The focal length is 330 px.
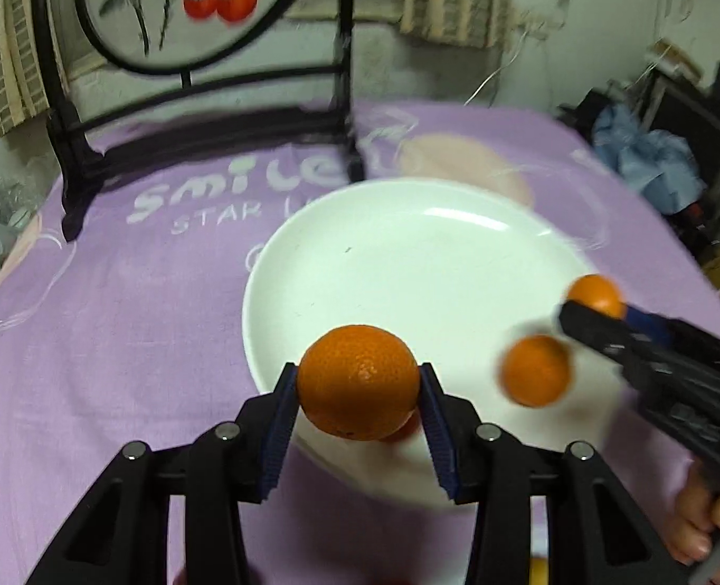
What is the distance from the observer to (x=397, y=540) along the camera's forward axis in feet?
0.415

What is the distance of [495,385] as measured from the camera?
0.178 meters

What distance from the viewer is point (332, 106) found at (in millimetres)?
316

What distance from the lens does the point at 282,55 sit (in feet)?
2.314

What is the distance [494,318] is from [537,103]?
3.842 feet

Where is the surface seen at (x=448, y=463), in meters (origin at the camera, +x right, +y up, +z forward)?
(0.023, -0.043, 0.072)

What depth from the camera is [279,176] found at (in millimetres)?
303

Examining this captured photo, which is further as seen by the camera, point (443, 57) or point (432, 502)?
point (443, 57)

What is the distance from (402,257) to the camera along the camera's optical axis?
242 millimetres

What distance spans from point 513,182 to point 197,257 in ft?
1.062

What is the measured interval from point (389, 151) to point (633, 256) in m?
0.305

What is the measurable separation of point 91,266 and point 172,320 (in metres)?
0.128

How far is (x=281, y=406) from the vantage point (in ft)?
0.298

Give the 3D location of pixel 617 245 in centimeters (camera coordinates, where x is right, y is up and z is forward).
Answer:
(28.1, 5.0, 26.9)

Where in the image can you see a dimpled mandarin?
[358, 383]

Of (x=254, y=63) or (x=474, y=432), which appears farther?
(x=254, y=63)

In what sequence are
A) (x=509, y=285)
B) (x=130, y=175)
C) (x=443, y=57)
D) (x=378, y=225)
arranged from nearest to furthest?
(x=509, y=285), (x=378, y=225), (x=130, y=175), (x=443, y=57)

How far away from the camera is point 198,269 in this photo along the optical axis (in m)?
0.225
